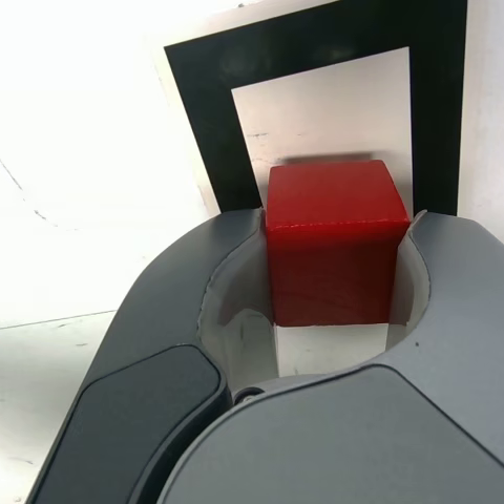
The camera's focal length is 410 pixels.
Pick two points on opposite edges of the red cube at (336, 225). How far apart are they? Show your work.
True size: about 5.6 cm
Endpoints: (335, 160), (340, 324)
Apparent size = sqrt((340 - 335)^2 + (324 - 160)^2) = 164 px
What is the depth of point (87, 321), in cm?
21.6
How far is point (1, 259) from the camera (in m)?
0.19
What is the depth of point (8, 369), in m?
0.24
